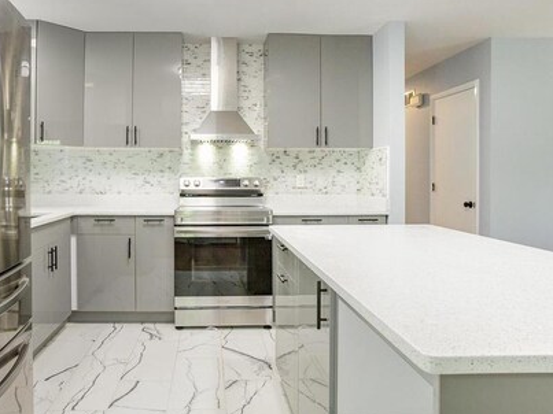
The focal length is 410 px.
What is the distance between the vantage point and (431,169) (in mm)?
5140

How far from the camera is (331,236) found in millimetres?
1924

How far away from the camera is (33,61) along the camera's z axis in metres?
3.04

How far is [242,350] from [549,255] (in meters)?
1.97

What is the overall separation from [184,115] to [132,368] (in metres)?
2.24

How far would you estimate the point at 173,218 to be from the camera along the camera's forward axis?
325cm

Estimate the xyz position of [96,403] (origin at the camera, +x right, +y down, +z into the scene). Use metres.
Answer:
(-0.96, 1.04, 2.13)

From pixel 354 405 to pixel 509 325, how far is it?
584mm

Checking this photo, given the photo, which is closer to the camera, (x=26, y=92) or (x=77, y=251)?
(x=26, y=92)

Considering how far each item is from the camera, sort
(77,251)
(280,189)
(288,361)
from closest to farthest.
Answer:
(288,361), (77,251), (280,189)

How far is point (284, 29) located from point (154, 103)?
1315 millimetres

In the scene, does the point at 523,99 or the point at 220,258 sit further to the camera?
the point at 523,99

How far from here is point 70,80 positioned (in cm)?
323

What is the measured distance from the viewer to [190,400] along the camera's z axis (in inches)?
87.8

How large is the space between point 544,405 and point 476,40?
4.10 m

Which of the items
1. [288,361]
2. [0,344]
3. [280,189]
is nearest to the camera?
[0,344]

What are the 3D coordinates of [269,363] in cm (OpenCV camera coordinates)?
(-6, 100, 271)

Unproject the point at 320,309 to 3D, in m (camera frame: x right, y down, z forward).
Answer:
(0.13, 0.33, 1.37)

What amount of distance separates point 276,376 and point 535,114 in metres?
3.49

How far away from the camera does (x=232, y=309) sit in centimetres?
329

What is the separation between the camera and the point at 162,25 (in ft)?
10.6

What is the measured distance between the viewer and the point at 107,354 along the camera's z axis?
2712 mm

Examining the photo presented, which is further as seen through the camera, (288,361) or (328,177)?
(328,177)
